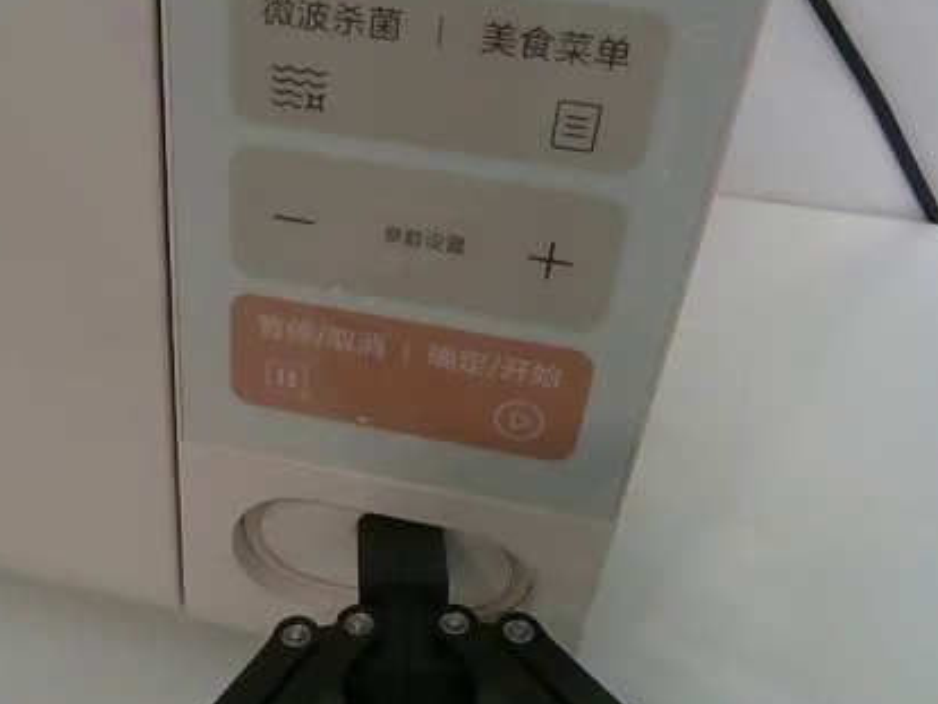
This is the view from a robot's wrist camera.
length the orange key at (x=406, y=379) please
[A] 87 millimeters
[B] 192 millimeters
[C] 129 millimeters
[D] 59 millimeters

[D]

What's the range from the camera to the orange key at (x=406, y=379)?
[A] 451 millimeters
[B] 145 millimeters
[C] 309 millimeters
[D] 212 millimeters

[B]

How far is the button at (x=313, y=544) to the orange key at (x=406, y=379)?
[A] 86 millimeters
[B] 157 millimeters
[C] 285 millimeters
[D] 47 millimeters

[D]

